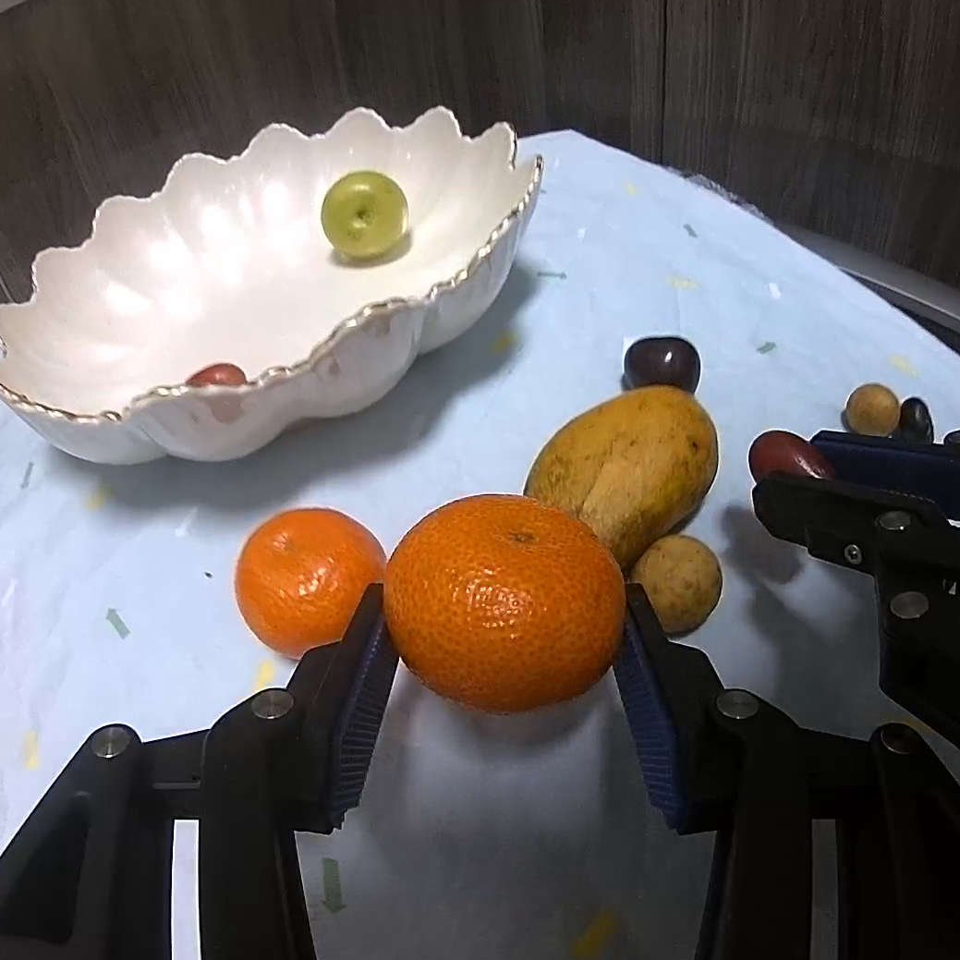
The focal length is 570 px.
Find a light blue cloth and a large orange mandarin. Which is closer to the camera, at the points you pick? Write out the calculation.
Light blue cloth: pixel (55, 593), depth ~ 16.7 cm
Large orange mandarin: pixel (502, 598), depth ~ 9.1 cm
Depths: 9.1 < 16.7
Closer to the camera: large orange mandarin
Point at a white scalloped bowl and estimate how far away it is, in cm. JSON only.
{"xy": [214, 268], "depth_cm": 31.0}
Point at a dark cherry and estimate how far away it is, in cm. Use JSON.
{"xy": [656, 360], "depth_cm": 20.2}
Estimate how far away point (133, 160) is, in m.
0.394
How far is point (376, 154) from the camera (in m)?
0.318
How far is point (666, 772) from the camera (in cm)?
7.0
